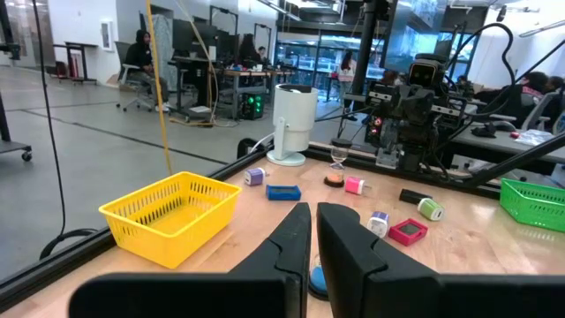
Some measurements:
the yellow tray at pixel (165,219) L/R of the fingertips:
Left
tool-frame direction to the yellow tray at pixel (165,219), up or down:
Down
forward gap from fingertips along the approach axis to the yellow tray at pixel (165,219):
10.5in
